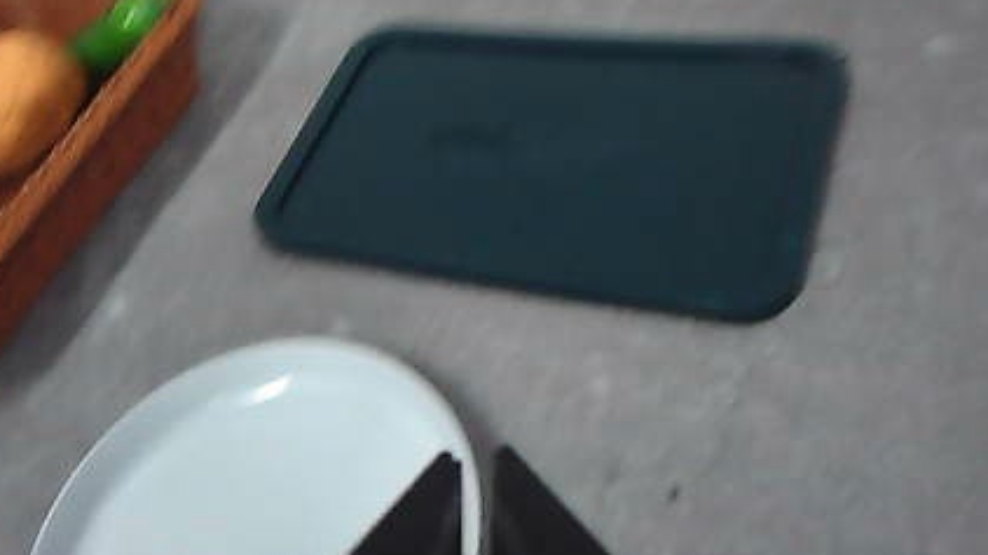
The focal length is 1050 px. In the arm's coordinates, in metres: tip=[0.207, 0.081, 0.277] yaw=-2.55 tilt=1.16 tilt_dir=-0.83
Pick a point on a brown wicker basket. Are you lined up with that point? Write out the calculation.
Brown wicker basket: pixel (33, 247)
Spot straight below the gripper: below the image
Offset right in the image ≈ -0.286 m
Offset up in the image ≈ 0.284 m
Image right, in the arm's axes = (cos(yaw), sin(yaw)) = (cos(-2.55), sin(-2.55)) = (-0.830, -0.558)
Image up, in the arm's axes = (-sin(yaw), cos(yaw)) = (0.558, -0.830)
Move = offset right * image right + offset up * image up = -0.286 * (-0.830, -0.558) + 0.284 * (0.558, -0.830) = (0.396, -0.076) m
New position = tip + move = (0.207, 0.081) + (0.396, -0.076) = (0.603, 0.005) m
Distance to move = sqrt(0.396^2 + (-0.076)^2) = 0.403 m
Lined up (within 0.02 m)? 0.403 >= 0.02, so no
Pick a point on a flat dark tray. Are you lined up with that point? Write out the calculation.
Flat dark tray: pixel (570, 165)
Spot straight below the gripper: below the image
Offset right in the image ≈ -0.028 m
Offset up in the image ≈ 0.304 m
Image right, in the arm's axes = (cos(yaw), sin(yaw)) = (cos(-2.55), sin(-2.55)) = (-0.830, -0.558)
Image up, in the arm's axes = (-sin(yaw), cos(yaw)) = (0.558, -0.830)
Move = offset right * image right + offset up * image up = -0.028 * (-0.830, -0.558) + 0.304 * (0.558, -0.830) = (0.193, -0.237) m
New position = tip + move = (0.207, 0.081) + (0.193, -0.237) = (0.400, -0.156) m
Distance to move = sqrt(0.193^2 + (-0.237)^2) = 0.306 m
Lined up (within 0.02 m)? 0.306 >= 0.02, so no
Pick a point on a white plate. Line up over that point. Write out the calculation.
White plate: pixel (230, 551)
Spot straight below the gripper: below the image
Offset right in the image ≈ -0.176 m
Offset up in the image ≈ 0.132 m
Image right, in the arm's axes = (cos(yaw), sin(yaw)) = (cos(-2.55), sin(-2.55)) = (-0.830, -0.558)
Image up, in the arm's axes = (-sin(yaw), cos(yaw)) = (0.558, -0.830)
Move = offset right * image right + offset up * image up = -0.176 * (-0.830, -0.558) + 0.132 * (0.558, -0.830) = (0.220, -0.011) m
New position = tip + move = (0.207, 0.081) + (0.220, -0.011) = (0.427, 0.070) m
Distance to move = sqrt(0.220^2 + (-0.011)^2) = 0.220 m
Lined up before the move (within 0.02 m)? 0.220 >= 0.02, so no
